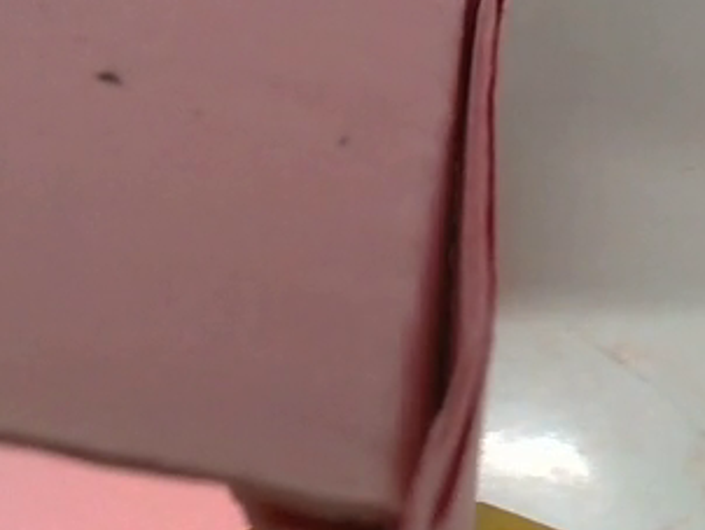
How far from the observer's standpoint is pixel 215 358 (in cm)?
9.9

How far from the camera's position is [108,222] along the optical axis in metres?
0.103

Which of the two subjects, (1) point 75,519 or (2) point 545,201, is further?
(1) point 75,519

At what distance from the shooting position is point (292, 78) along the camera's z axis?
104mm

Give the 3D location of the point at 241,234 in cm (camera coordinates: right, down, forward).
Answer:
(-1.2, -0.3, 10.2)

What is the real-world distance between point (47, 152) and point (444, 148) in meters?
0.045

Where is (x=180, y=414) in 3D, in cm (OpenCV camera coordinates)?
(-1.8, 1.6, 9.8)

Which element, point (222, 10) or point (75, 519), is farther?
point (75, 519)

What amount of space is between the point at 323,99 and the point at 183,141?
0.016m

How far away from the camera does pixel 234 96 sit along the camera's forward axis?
0.342 feet

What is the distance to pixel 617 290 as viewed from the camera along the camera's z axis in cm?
11.5

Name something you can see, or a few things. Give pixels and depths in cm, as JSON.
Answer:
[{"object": "folded panel", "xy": [73, 218], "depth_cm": 10.4}]

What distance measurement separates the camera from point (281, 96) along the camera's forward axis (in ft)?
0.341

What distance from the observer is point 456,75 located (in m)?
0.103

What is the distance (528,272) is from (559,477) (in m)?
0.031

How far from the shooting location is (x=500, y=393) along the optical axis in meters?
0.121
